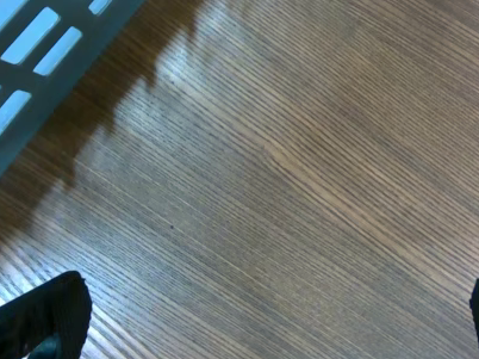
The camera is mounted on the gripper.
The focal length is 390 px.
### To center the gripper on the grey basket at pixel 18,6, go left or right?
left

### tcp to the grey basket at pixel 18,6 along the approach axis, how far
0.078 metres

